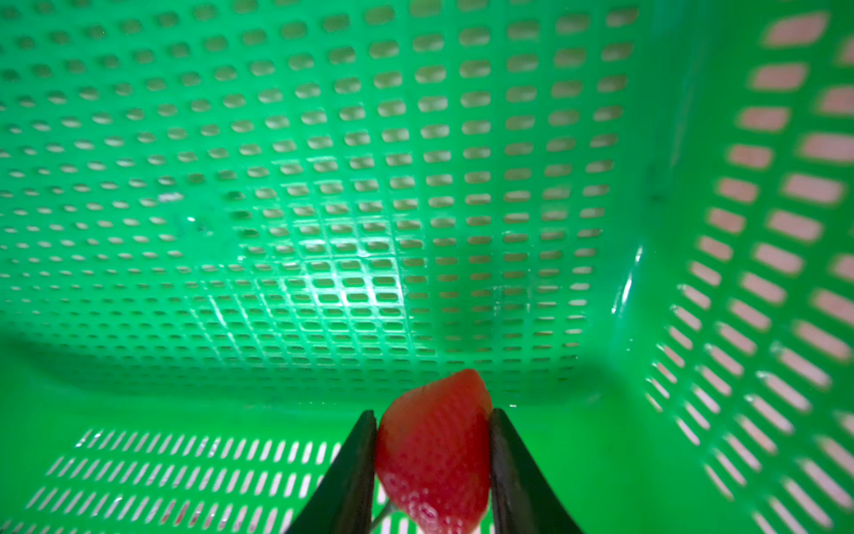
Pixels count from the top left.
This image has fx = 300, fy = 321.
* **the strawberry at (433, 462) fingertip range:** 0.5 inches.
